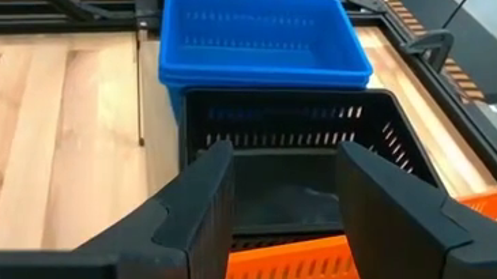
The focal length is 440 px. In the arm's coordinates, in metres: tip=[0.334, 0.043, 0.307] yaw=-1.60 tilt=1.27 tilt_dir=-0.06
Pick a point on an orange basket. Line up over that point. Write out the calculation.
Orange basket: pixel (320, 276)
Going straight down, the gripper lands: below the image
Error right in the image ~ 0.041 m
Error up in the image ~ 0.042 m
Image right, in the arm's axes = (cos(yaw), sin(yaw)) = (cos(-1.60), sin(-1.60)) = (-0.029, -1.000)
Image up, in the arm's axes = (-sin(yaw), cos(yaw)) = (1.000, -0.029)
Move = error right * image right + error up * image up = 0.041 * (-0.029, -1.000) + 0.042 * (1.000, -0.029) = (0.041, -0.042) m
New position = tip + move = (0.334, 0.043) + (0.041, -0.042) = (0.375, 0.001) m
Distance to move = sqrt(0.041**2 + (-0.042)**2) = 0.059 m
Lined up to begin with (within 0.02 m)? 0.059 >= 0.02, so no
